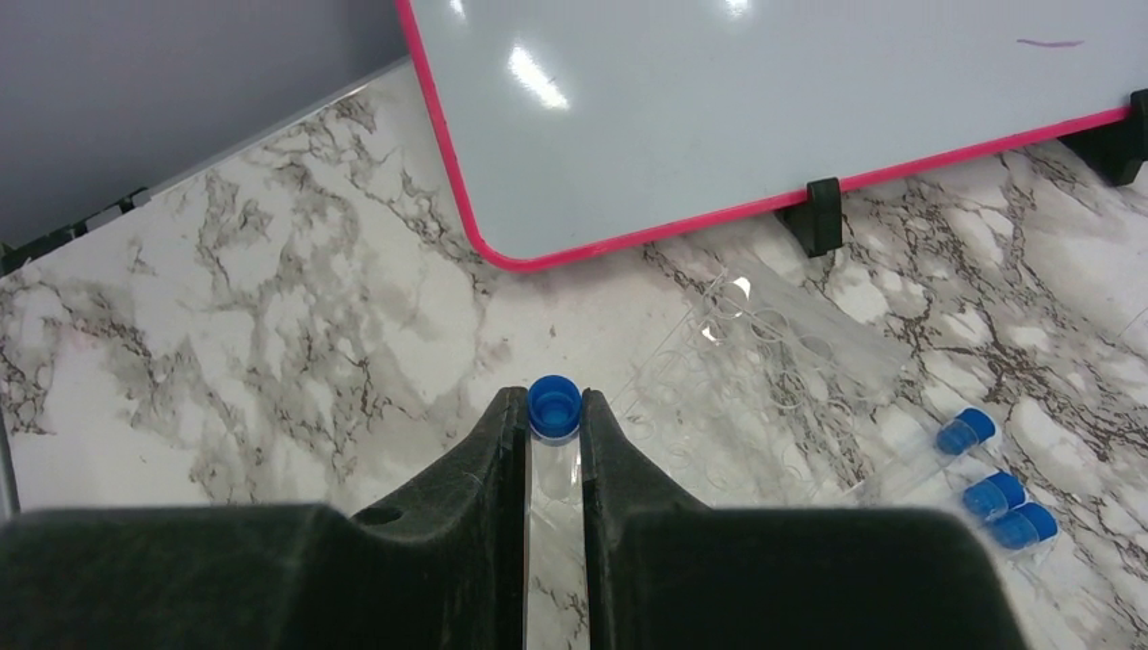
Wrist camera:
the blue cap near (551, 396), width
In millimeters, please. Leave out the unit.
11

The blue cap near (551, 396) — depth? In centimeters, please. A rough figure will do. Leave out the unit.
13

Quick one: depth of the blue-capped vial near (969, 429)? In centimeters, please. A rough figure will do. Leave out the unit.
22

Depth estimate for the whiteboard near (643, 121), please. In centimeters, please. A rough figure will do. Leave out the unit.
25

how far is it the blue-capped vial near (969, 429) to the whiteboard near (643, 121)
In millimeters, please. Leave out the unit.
177

